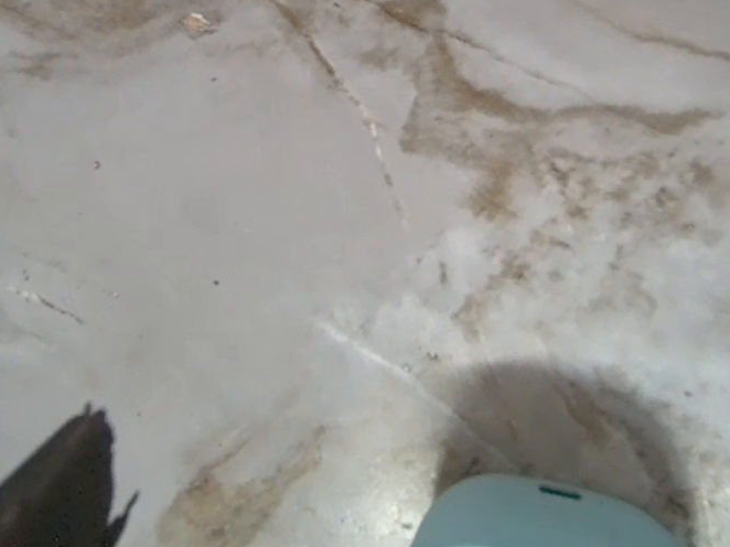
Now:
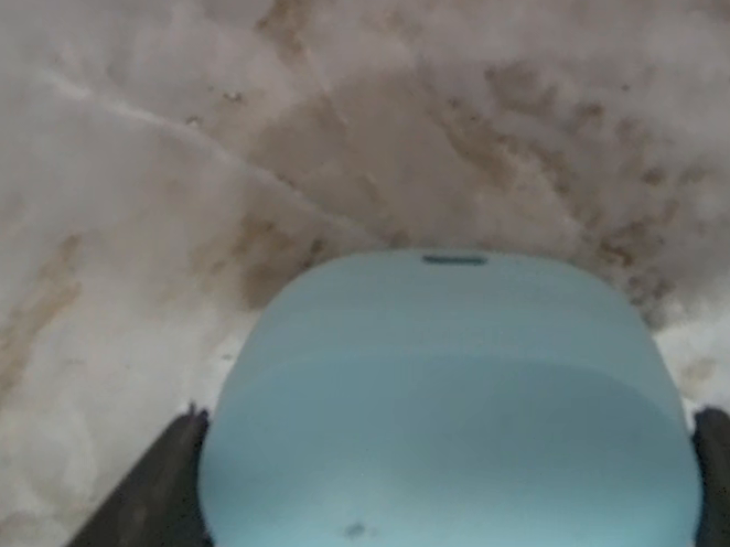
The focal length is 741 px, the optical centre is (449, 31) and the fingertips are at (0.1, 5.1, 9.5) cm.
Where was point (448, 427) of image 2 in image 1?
out of view
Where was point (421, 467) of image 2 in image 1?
out of view
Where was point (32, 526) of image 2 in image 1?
out of view
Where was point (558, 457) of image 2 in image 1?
out of view
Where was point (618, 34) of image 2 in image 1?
[682, 358]
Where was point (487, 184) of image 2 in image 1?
[590, 441]
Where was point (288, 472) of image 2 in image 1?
out of view
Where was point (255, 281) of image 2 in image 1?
[431, 479]
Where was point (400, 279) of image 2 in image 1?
[525, 499]
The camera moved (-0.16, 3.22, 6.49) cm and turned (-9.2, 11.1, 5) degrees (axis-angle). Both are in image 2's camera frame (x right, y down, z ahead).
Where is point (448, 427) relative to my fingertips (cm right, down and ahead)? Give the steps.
Match in image 1: out of view, so can't triangulate
Estimated depth: about 8.2 cm
Right of the camera: about 0.0 cm
Down from the camera: about 4.1 cm
From the fingertips = (right, down, depth) - fingertips = (0.0, 4.1, 8.2) - (0.1, 5.1, 9.5) = (-0.1, -1.0, -1.3) cm
Between the fingers? maybe
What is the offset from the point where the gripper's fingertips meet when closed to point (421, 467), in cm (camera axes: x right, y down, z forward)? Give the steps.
Match in image 1: out of view, so can't triangulate
Estimated depth: about 8.3 cm
Right of the camera: about -0.3 cm
Down from the camera: about 4.5 cm
From the fingertips = (right, down, depth) - fingertips = (-0.3, 4.5, 8.3) - (0.1, 5.1, 9.5) = (-0.4, -0.6, -1.2) cm
Between the fingers? maybe
